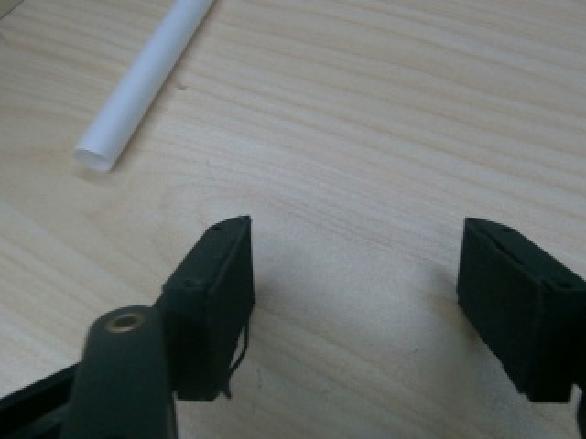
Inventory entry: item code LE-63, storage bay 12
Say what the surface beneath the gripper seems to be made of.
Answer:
It seems to be made of light wood or a wood-look laminate.
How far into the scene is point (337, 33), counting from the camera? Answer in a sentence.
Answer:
The estimated depth of point (337, 33) from the camera is 0.161 m.
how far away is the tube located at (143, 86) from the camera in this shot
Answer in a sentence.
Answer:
In this image, the depth of the tube located at (143, 86) is roughly 0.144 m.
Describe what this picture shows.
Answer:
Two black gripper jaws are held apart over a pale wood-grain surface, with a white tube lying at the upper left.
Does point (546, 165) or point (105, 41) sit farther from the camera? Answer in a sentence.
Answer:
Of the two, point (546, 165) and point (105, 41), the farther is point (105, 41).
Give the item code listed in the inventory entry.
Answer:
The item code is LE-63.
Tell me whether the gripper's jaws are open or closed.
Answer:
The gripper's jaws are open.
